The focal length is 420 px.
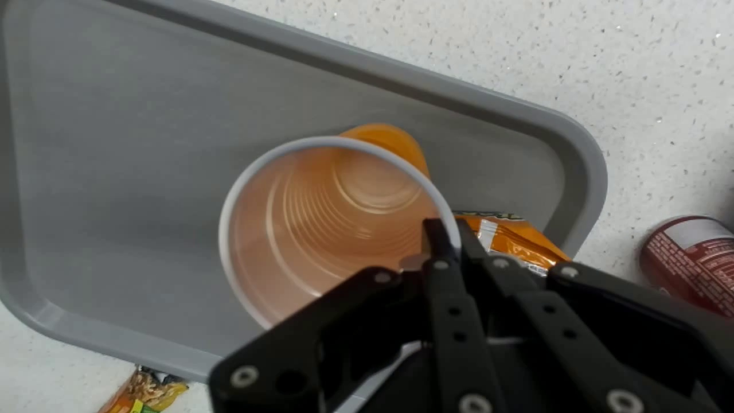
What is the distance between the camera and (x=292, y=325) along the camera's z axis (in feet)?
0.324

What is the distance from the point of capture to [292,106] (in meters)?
0.268

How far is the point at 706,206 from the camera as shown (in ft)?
0.889

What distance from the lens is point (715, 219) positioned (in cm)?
27.3

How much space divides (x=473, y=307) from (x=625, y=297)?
0.043 metres

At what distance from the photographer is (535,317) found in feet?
0.303

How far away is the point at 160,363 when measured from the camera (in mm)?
361

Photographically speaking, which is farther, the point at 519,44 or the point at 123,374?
the point at 123,374

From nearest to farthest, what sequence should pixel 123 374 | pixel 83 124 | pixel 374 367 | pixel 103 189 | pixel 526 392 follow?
pixel 526 392
pixel 374 367
pixel 83 124
pixel 103 189
pixel 123 374

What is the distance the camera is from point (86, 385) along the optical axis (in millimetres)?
408

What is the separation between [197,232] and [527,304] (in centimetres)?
27.6

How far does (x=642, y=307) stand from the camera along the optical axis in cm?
10.4

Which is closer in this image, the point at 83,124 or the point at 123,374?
the point at 83,124

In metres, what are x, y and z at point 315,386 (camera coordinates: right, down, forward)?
(-0.011, 0.036, 0.081)

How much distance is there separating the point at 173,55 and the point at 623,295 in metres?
0.270

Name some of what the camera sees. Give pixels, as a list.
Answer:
- orange plastic cup (321, 229)

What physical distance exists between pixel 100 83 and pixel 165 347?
8.84 inches

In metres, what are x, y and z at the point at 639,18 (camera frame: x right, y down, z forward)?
(0.148, -0.101, 0.230)
